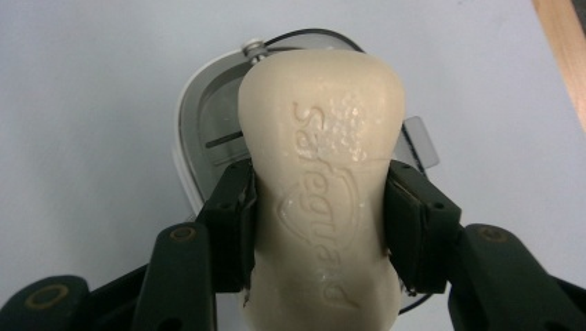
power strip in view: No.
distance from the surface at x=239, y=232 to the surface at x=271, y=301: 2.6 centimetres.
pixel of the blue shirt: Not in the image.
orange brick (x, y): No orange brick visible.
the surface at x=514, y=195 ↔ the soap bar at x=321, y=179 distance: 18.3 centimetres.
